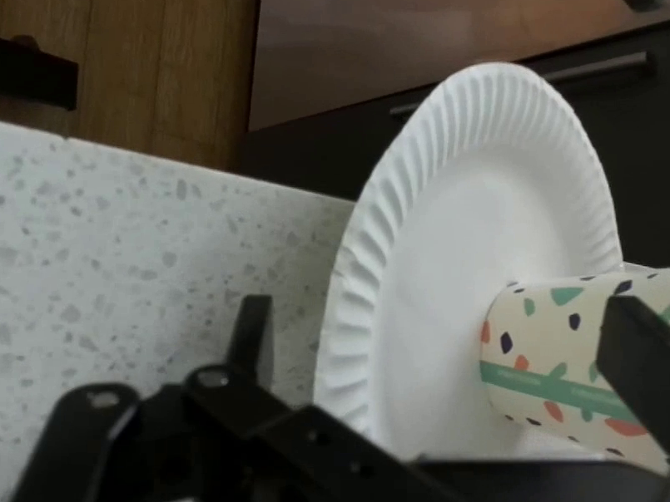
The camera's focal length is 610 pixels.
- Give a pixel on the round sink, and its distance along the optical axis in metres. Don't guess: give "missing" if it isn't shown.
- missing
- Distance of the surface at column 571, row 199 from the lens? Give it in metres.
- ~0.28 m
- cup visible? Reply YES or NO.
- YES
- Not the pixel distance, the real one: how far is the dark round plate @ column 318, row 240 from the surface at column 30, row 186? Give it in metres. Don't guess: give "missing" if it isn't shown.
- missing
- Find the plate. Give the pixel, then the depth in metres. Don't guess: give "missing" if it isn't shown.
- column 448, row 229, 0.23 m
